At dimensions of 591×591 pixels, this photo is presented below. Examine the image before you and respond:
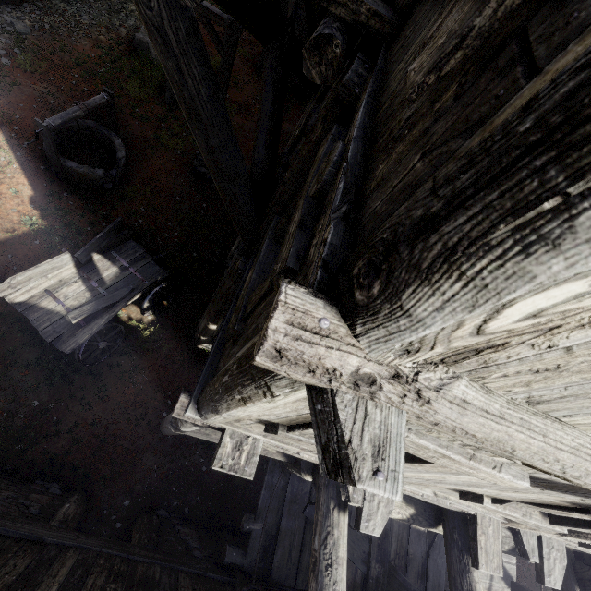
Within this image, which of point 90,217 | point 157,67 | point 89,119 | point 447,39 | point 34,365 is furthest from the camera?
point 157,67

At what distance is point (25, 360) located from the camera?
6977mm

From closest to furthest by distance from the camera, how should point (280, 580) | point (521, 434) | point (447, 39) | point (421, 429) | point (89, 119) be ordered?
point (447, 39) < point (521, 434) < point (421, 429) < point (280, 580) < point (89, 119)

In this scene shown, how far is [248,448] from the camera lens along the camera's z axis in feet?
10.6

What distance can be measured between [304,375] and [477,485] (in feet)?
9.66

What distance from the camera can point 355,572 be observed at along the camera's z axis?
598 centimetres

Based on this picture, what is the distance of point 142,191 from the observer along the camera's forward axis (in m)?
9.46

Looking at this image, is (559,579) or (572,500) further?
(559,579)

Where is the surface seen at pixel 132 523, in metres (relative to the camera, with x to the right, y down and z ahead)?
(-3.62, 5.06, 6.57)

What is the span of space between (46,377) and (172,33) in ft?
25.8

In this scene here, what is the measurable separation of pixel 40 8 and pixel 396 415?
16629mm

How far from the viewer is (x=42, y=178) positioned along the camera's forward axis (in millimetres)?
8484

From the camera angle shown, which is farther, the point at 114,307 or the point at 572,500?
the point at 114,307

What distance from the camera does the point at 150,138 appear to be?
33.7 ft

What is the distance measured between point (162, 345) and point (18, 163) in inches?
260

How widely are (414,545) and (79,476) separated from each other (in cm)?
762

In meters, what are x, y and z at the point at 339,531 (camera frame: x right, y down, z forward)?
(0.52, 2.80, 3.50)

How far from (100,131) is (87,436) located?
8672 millimetres

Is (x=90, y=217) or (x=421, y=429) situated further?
(x=90, y=217)

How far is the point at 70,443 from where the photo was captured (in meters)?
6.74

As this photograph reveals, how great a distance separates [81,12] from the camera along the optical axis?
35.4 ft

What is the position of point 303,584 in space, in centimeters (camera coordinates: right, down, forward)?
(14, 532, 545)

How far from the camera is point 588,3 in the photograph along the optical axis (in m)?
0.57
